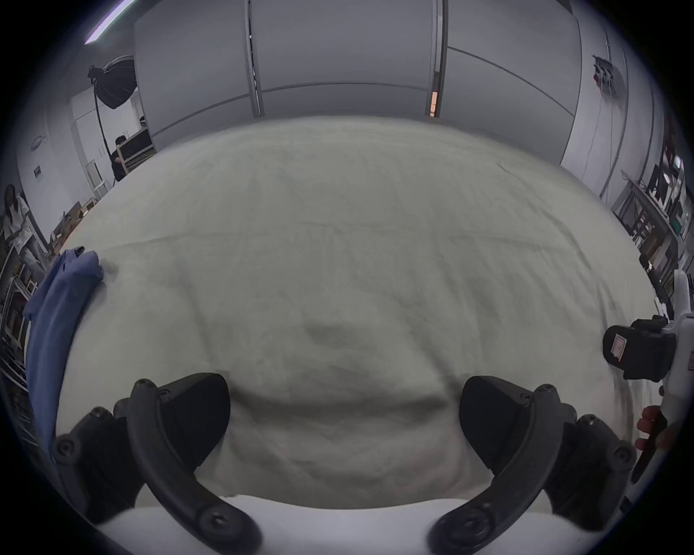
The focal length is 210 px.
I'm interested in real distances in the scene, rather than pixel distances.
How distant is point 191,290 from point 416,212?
16.6 centimetres

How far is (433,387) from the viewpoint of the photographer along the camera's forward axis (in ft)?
0.252

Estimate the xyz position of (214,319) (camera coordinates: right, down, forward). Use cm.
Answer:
(-7.1, 2.2, 9.4)

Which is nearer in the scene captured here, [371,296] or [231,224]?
[371,296]

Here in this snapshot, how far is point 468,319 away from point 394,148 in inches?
9.49

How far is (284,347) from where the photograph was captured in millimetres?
88

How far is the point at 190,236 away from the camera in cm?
13.4

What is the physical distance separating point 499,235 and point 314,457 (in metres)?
0.188

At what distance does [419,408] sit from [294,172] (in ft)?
0.705

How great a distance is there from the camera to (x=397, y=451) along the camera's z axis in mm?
62

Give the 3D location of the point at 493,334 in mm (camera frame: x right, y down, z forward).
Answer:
(78, 30, 89)

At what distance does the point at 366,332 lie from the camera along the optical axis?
0.092 m

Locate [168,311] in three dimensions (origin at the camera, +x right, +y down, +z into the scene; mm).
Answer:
(-110, 20, 95)

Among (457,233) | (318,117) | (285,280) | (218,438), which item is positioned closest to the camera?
(218,438)

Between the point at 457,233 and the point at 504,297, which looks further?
the point at 457,233

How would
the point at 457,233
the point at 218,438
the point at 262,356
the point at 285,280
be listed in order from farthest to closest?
1. the point at 457,233
2. the point at 285,280
3. the point at 262,356
4. the point at 218,438

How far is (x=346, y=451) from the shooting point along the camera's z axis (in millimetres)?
62

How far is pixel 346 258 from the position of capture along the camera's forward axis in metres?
0.118

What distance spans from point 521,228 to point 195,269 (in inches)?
10.58

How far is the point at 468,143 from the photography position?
0.311 m

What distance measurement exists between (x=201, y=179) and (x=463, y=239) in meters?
0.297

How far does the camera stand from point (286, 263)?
0.116 meters

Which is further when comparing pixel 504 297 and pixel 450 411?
pixel 504 297
